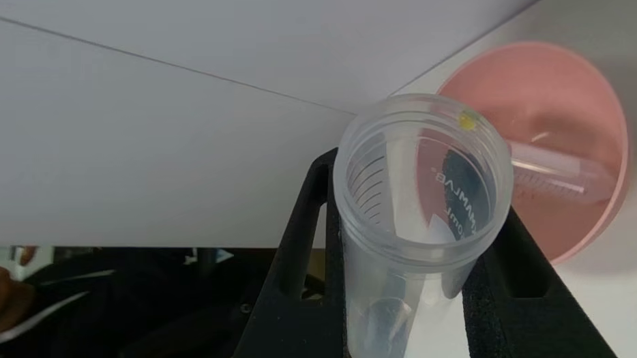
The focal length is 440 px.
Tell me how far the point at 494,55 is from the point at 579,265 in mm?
163

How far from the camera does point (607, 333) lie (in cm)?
28.0

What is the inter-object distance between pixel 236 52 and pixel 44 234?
0.488 m

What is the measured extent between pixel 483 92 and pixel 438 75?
0.104 meters

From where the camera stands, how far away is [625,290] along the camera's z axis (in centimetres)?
27.4

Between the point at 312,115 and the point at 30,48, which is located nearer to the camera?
the point at 30,48

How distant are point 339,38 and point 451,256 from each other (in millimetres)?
308

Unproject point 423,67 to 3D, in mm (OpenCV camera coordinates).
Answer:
(103, -108, 419)

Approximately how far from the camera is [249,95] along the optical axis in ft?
1.385

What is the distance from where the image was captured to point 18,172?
1.621 feet

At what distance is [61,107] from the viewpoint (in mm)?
398

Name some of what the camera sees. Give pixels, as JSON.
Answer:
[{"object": "clear test tube", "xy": [405, 236]}]

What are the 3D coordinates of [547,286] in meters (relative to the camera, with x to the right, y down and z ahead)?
(0.042, 0.019, 0.076)

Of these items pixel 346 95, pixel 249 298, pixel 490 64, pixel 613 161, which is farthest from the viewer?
pixel 249 298

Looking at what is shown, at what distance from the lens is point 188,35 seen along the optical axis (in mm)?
340

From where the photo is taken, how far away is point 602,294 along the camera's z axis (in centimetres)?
28.5

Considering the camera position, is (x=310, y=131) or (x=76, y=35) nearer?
(x=76, y=35)

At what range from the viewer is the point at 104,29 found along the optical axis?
323 millimetres
